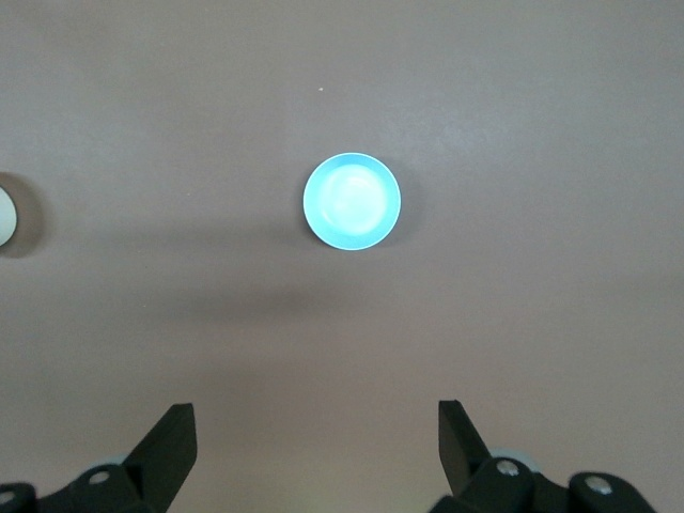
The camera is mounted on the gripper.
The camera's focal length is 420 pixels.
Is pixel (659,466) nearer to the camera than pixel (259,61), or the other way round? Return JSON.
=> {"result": "pixel (259,61)"}
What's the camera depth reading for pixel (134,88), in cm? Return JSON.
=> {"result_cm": 53.9}
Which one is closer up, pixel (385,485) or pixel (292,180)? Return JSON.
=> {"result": "pixel (292,180)"}
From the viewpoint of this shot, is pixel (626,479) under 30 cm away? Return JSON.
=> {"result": false}
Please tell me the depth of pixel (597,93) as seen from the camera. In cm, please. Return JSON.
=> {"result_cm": 51.4}
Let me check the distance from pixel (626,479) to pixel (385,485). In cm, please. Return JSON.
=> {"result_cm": 36.3}
